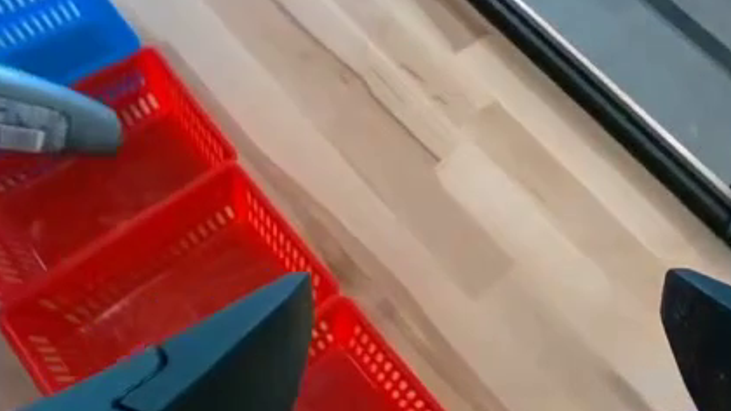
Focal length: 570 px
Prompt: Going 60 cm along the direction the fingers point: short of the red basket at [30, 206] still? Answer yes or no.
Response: no

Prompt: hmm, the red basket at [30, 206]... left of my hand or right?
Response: left

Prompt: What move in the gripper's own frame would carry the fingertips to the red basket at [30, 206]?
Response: left: 29.6 cm, down: 7.8 cm, forward: 26.3 cm

